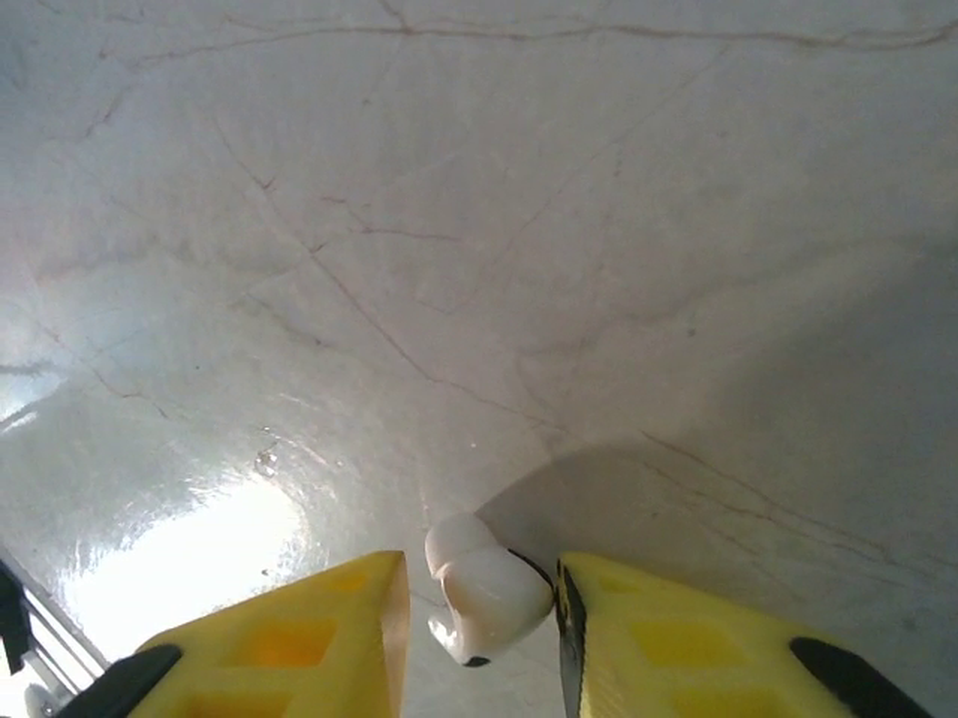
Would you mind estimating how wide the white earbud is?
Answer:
22 mm.
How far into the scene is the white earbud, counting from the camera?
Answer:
90 mm.
